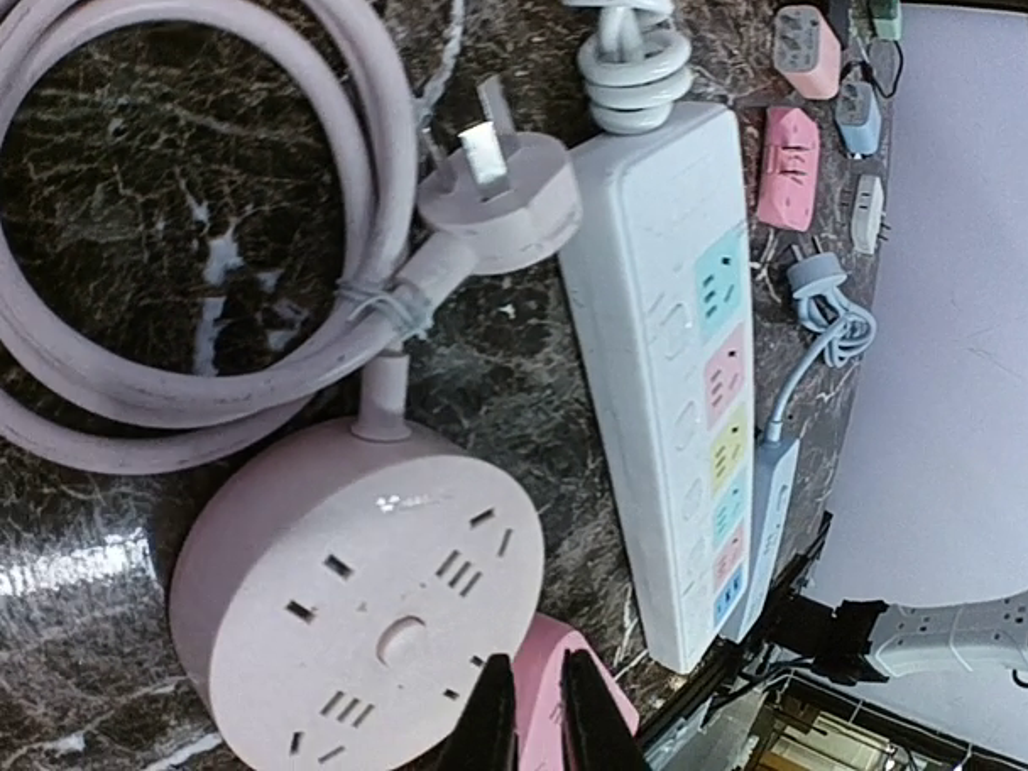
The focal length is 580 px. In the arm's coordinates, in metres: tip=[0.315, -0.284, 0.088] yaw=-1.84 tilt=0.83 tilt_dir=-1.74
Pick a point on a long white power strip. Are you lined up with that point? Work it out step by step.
Long white power strip: pixel (655, 262)
Where the gripper would land if lowered straight down: (393, 569)
Gap right in the image ≈ 0.094 m
Gap up in the image ≈ 0.054 m
Image right, in the arm's axes = (cos(yaw), sin(yaw)) = (cos(-1.84), sin(-1.84)) = (-0.266, -0.964)
Image up, in the arm's axes = (-sin(yaw), cos(yaw)) = (0.964, -0.266)
Move = gap right × image right + gap up × image up = 0.094 × (-0.266, -0.964) + 0.054 × (0.964, -0.266) = (0.027, -0.105) m
New position = tip + move = (0.315, -0.284) + (0.027, -0.105) = (0.342, -0.389) m
Distance to move = √(0.027² + (-0.105)²) = 0.108 m
Lined up (within 0.02 m)? 0.108 ≥ 0.02, so no
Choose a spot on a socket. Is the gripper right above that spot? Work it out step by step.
Socket: pixel (355, 575)
Where the gripper would land if lowered straight down: (393, 569)
Gap right in the image ≈ -0.009 m
Gap up in the image ≈ 0.003 m
Image right, in the arm's axes = (cos(yaw), sin(yaw)) = (cos(-1.84), sin(-1.84)) = (-0.266, -0.964)
Image up, in the arm's axes = (-sin(yaw), cos(yaw)) = (0.964, -0.266)
Move = gap right × image right + gap up × image up = -0.009 × (-0.266, -0.964) + 0.003 × (0.964, -0.266) = (0.005, 0.008) m
New position = tip + move = (0.315, -0.284) + (0.005, 0.008) = (0.320, -0.276) m
Distance to move = √(0.005² + 0.008²) = 0.009 m
Lined up (within 0.02 m)? 0.009 < 0.02, so yes
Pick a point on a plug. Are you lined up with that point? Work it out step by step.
Plug: pixel (501, 195)
Where the gripper would land if lowered straight down: (393, 569)
Gap right in the image ≈ 0.036 m
Gap up in the image ≈ 0.076 m
Image right, in the arm's axes = (cos(yaw), sin(yaw)) = (cos(-1.84), sin(-1.84)) = (-0.266, -0.964)
Image up, in the arm's axes = (-sin(yaw), cos(yaw)) = (0.964, -0.266)
Move = gap right × image right + gap up × image up = 0.036 × (-0.266, -0.964) + 0.076 × (0.964, -0.266) = (0.064, -0.055) m
New position = tip + move = (0.315, -0.284) + (0.064, -0.055) = (0.379, -0.339) m
Distance to move = √(0.064² + (-0.055)²) = 0.084 m
Lined up (within 0.02 m)? 0.084 ≥ 0.02, so no
